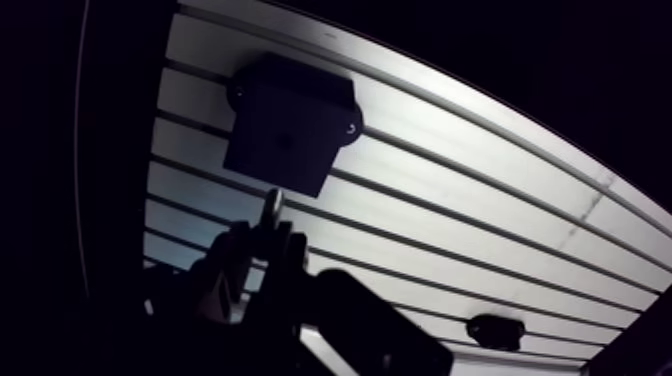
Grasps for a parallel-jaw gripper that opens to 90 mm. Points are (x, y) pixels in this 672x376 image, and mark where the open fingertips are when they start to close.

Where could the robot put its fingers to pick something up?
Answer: [[233, 104], [345, 142]]

